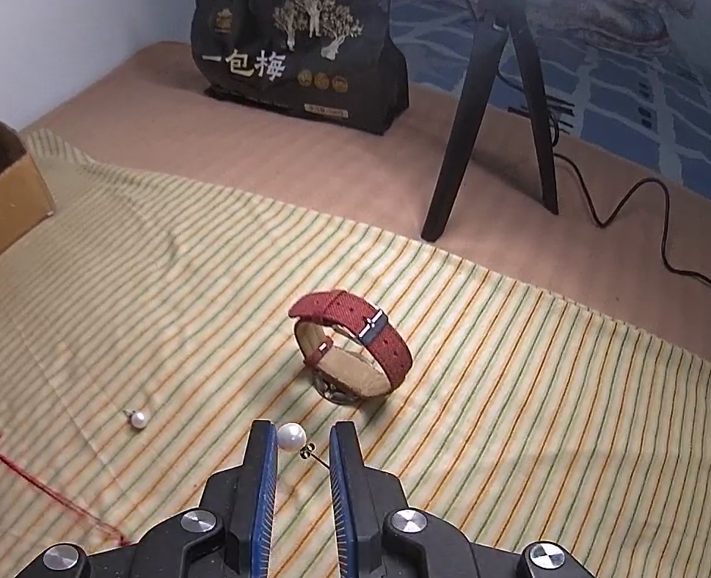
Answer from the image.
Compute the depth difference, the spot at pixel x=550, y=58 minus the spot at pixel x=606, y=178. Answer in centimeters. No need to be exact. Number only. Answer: 30
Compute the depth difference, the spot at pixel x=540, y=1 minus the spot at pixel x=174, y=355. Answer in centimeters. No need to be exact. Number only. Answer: 55
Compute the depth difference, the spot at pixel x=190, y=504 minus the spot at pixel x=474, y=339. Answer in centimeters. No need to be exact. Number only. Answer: -7
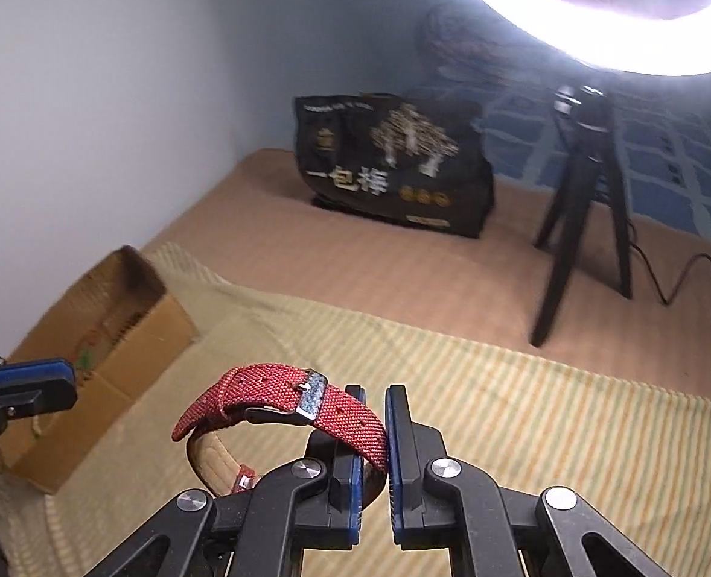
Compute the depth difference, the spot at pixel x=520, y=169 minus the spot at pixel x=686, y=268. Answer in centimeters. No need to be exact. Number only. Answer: 21
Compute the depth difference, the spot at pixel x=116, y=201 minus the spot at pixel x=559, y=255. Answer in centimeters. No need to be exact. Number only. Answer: 21
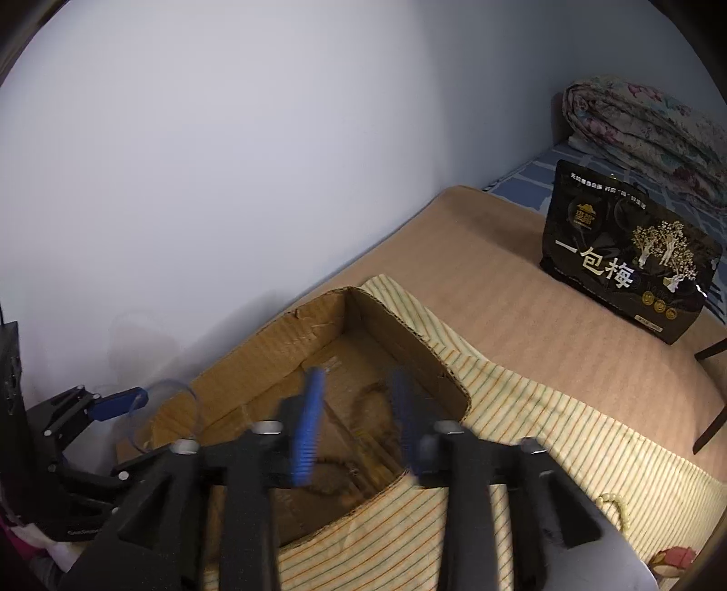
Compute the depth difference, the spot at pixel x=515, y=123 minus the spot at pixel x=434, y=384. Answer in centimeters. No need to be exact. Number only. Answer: 29
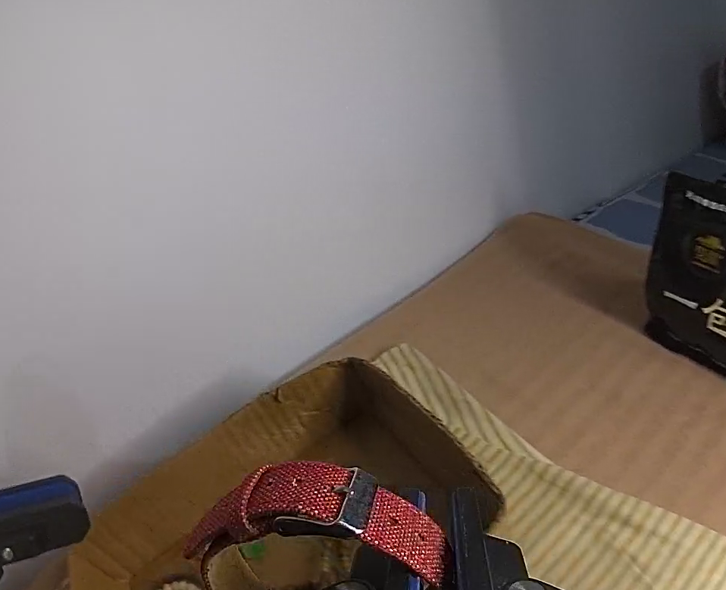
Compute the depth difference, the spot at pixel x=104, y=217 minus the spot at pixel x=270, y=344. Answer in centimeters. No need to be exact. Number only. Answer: -11
